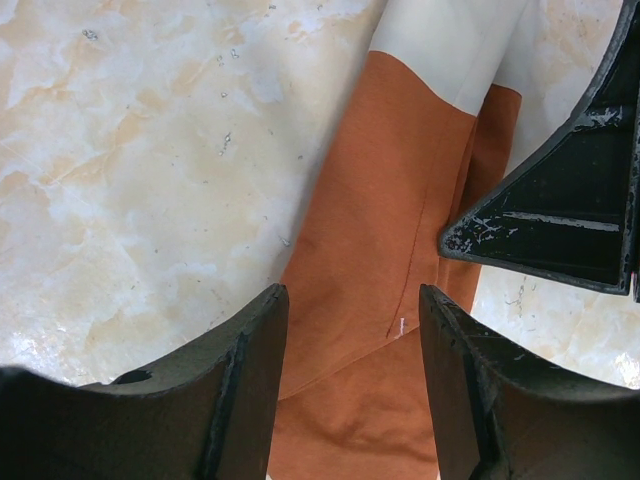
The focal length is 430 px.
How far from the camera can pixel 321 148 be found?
20.6 cm

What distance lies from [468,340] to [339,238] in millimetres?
106

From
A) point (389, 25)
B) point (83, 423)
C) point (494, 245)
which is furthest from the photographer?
point (389, 25)

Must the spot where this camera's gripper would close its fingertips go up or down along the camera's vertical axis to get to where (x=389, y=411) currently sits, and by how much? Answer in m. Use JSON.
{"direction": "down", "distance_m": 0.065}

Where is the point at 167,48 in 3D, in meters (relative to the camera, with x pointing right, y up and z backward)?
(-0.066, 0.083, -0.192)

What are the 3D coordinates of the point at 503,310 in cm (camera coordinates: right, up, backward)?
(10.0, -3.8, -22.8)

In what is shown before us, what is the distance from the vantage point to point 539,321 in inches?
9.17

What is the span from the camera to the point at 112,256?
19.2 centimetres

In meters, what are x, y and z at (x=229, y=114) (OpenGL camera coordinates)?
(-0.040, 0.057, -0.198)

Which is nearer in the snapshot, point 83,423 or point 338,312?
point 83,423

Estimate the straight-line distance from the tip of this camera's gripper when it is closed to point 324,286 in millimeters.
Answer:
48

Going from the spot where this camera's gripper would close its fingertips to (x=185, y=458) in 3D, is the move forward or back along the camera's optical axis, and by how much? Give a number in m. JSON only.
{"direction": "back", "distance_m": 0.085}

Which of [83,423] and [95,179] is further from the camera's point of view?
[95,179]

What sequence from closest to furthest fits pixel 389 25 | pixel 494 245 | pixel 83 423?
pixel 83 423
pixel 494 245
pixel 389 25

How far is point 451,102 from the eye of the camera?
0.204 meters

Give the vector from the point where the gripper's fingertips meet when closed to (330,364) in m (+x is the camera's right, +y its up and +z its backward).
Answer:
(-0.006, -0.038, -0.050)

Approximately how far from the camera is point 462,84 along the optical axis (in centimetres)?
20.6

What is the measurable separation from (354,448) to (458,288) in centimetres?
9.3

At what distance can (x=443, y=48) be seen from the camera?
205 millimetres

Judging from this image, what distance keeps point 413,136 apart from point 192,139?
0.100 metres

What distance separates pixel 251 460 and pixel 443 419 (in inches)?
1.84

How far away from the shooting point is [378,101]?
0.195m

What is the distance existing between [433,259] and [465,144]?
0.058 meters

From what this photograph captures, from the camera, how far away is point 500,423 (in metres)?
0.063

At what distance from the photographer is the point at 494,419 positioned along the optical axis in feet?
0.217

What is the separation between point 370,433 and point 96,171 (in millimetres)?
171

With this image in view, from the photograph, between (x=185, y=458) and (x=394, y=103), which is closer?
(x=185, y=458)
